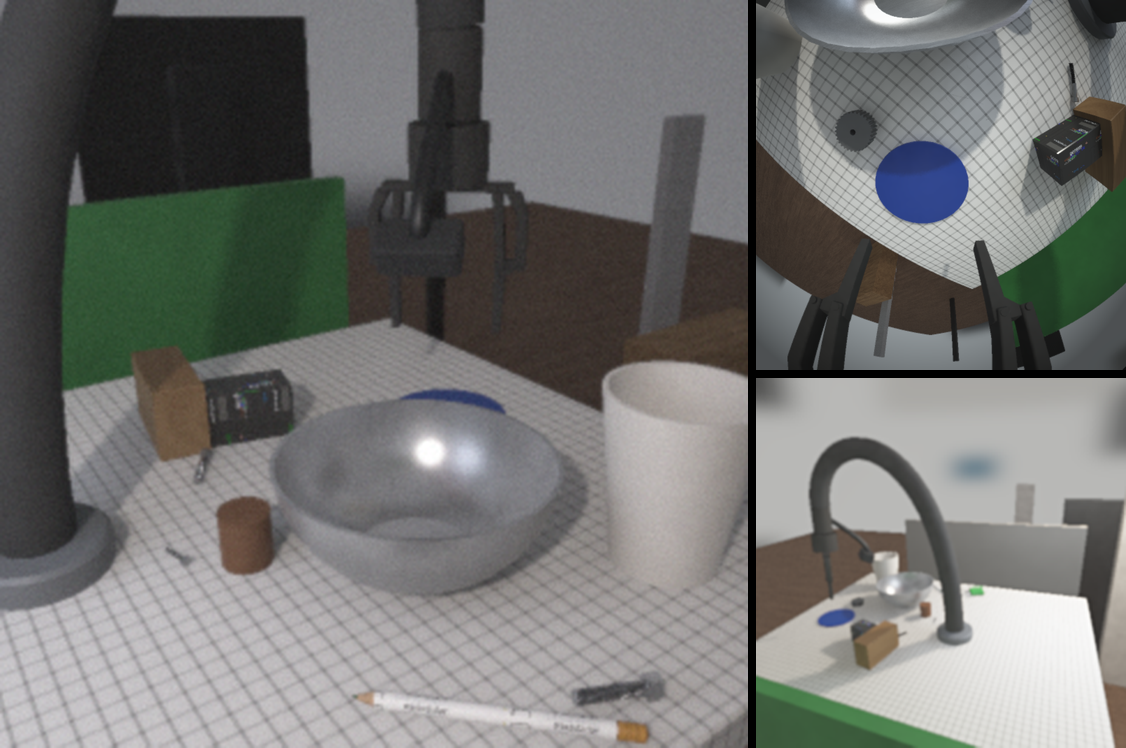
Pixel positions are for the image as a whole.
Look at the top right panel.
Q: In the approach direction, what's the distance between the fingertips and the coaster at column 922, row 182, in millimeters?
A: Counting only the direction the gripper points, the coaster at column 922, row 182 is ahead of the jaw tips by 74mm.
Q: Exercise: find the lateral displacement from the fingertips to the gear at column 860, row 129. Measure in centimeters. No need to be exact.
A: The left/right displacement of the gear at column 860, row 129 relative to the tool tip is 6cm to the left.
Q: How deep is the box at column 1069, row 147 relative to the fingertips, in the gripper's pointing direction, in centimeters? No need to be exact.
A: The forward offset of the box at column 1069, row 147 from the gripper's fingertips along the tool axis is 3cm.
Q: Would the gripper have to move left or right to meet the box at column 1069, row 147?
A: With respect to the fingers, the box at column 1069, row 147 is located on the right.
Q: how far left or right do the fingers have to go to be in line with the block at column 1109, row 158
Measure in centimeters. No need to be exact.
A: The lateral move that lines the hand up with the block at column 1109, row 158 is 20cm to the right.
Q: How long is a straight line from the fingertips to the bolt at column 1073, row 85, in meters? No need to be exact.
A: From the end effector fingertips to the bolt at column 1073, row 85 it is 0.22m.
